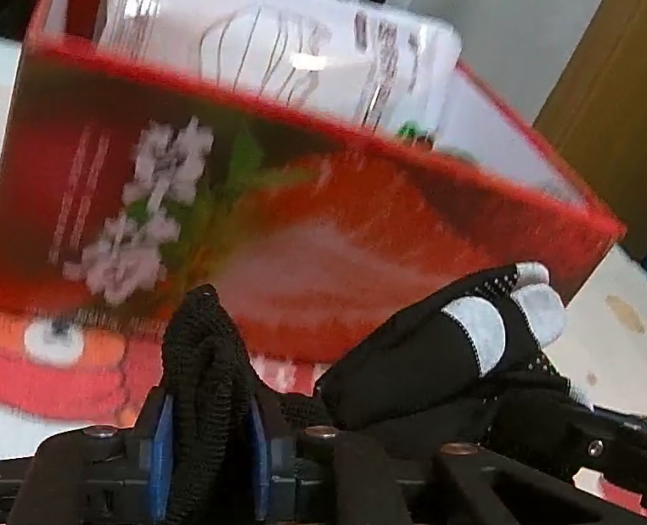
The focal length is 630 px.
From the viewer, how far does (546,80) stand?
0.84m

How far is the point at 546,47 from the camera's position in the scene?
85.5cm

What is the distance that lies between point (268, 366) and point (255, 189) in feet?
0.34

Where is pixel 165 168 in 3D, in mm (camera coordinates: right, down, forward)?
(-58, -35, 228)

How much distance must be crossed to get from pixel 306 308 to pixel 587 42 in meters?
0.67

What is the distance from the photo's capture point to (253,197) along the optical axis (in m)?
0.25

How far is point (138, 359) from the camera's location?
276 millimetres

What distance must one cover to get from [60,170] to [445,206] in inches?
6.34

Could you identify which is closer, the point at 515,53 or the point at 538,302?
the point at 538,302

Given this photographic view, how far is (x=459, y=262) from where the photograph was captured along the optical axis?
301 mm

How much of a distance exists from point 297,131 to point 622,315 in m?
0.48

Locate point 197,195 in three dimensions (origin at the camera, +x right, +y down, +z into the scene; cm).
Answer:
(-4.8, -2.6, 24.0)

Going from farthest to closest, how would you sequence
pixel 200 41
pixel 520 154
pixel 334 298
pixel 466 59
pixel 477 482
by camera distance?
pixel 466 59
pixel 520 154
pixel 200 41
pixel 334 298
pixel 477 482

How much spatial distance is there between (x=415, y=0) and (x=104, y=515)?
51.58 inches

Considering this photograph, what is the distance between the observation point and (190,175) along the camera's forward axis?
0.766 ft

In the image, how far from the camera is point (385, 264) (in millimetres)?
289

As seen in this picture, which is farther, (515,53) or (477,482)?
(515,53)

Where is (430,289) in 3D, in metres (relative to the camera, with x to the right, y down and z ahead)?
(0.053, 0.013, 0.309)

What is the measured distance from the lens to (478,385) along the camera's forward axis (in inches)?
8.32

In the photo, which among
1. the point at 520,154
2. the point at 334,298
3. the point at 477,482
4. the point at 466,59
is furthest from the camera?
the point at 466,59

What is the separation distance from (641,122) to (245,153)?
2.483ft

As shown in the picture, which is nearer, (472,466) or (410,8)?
(472,466)

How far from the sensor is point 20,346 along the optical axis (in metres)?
0.25
